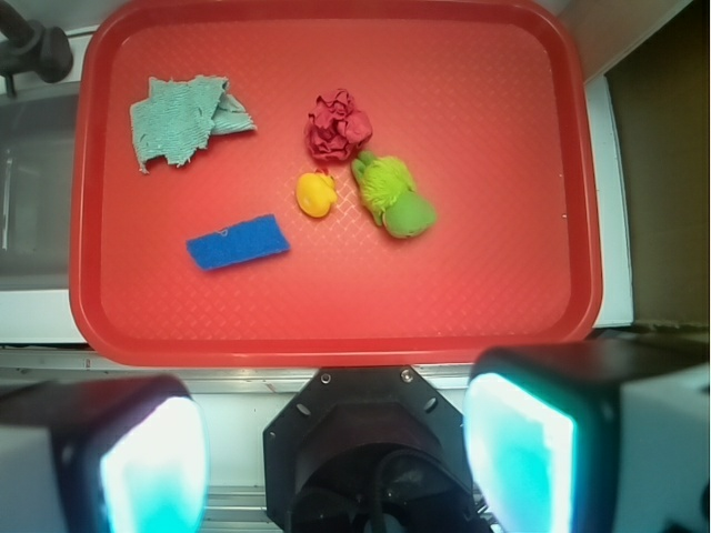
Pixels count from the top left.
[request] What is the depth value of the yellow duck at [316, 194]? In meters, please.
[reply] Around 0.267 meters.
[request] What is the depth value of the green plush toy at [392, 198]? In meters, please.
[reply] Around 0.259 meters.
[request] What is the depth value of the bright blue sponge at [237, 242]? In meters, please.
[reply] Around 0.268 meters.
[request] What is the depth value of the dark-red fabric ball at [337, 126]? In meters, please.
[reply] Around 0.263 meters.
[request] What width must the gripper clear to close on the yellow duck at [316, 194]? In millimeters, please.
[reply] Just about 30 millimeters.
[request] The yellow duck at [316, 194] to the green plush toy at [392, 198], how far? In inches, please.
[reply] I get 2.2 inches.
